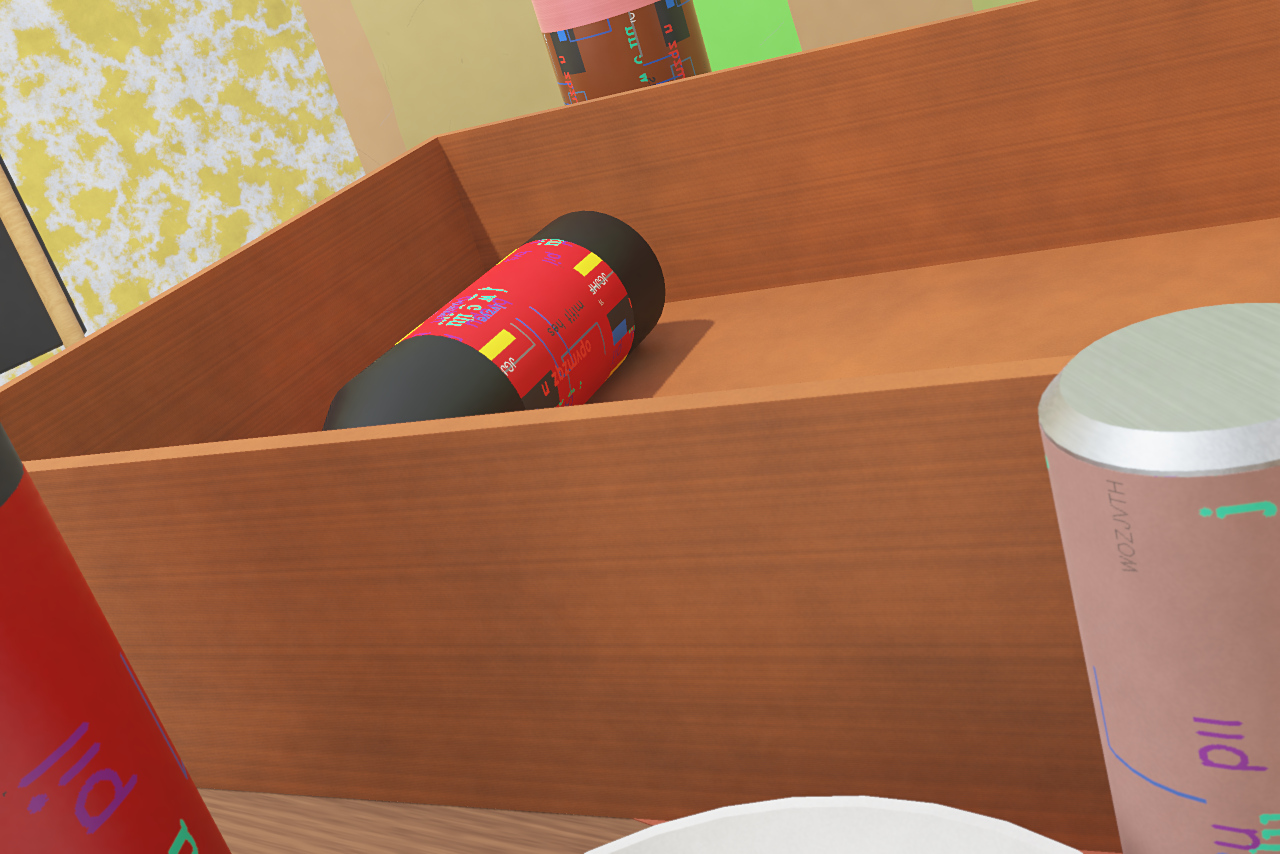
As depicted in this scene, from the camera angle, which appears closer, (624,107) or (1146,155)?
(1146,155)

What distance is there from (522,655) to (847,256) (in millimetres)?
395

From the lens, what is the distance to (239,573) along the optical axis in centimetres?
37.5

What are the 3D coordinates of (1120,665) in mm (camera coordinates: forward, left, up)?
(214, -78, -39)

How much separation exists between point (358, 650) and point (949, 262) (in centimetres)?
40.3

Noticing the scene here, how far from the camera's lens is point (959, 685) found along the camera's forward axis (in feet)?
0.96

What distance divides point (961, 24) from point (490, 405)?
283 mm

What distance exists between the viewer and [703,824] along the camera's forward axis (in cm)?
27.6

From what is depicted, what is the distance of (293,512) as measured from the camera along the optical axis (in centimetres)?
35.3

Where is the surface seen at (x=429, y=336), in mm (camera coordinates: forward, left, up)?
(545, 87, 37)

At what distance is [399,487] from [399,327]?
38.5cm

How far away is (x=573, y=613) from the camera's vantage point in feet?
1.08

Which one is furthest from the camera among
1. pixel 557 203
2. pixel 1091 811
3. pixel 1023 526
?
pixel 557 203

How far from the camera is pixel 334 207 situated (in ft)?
2.19

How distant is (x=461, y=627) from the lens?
1.145 ft

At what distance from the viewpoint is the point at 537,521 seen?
0.32 m

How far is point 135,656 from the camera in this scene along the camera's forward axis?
0.41 metres

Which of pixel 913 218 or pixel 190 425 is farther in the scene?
pixel 913 218

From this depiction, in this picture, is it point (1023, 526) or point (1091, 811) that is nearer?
point (1023, 526)

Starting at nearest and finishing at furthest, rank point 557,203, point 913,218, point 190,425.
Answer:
point 190,425
point 913,218
point 557,203

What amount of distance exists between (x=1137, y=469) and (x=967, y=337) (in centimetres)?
39.2

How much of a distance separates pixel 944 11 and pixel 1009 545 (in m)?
0.70

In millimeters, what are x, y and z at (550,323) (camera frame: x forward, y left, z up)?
(577, 39, 45)
